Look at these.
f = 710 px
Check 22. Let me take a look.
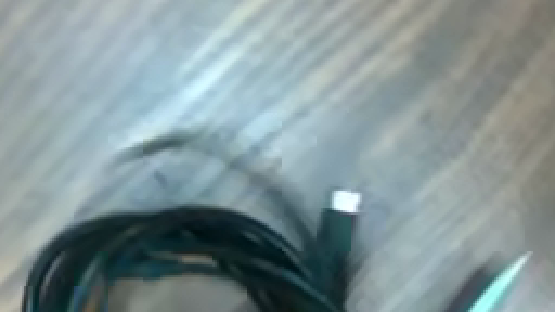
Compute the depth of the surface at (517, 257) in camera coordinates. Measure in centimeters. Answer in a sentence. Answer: The range from the camera to the surface at (517, 257) is 25 cm.
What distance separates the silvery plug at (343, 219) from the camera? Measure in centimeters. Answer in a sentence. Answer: The distance from the camera to the silvery plug at (343, 219) is 25 cm.
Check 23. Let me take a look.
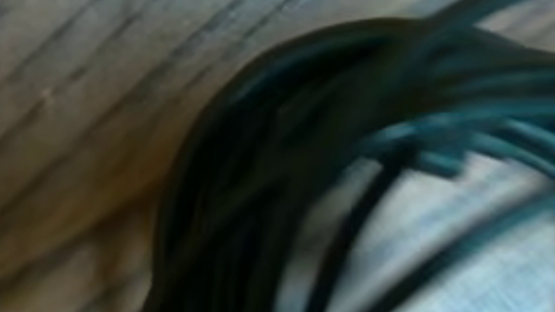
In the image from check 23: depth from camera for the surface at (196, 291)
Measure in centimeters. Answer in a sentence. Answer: The estimated depth of the surface at (196, 291) from the camera is 11 cm.
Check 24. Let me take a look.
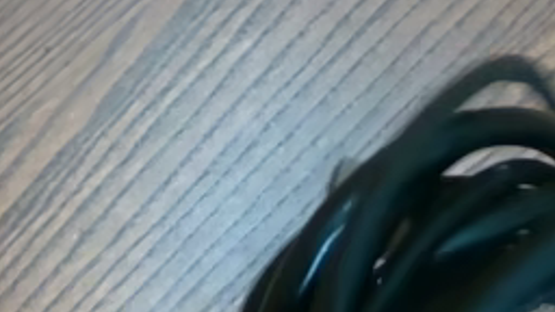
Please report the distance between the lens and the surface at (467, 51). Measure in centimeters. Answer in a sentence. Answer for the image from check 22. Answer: The camera sees the surface at (467, 51) at a depth of 26 cm.
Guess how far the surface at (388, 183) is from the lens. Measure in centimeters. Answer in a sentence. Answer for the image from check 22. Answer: The range from the camera to the surface at (388, 183) is 25 cm.
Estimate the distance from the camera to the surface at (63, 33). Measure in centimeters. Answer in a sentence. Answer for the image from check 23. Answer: The camera sees the surface at (63, 33) at a depth of 11 cm.
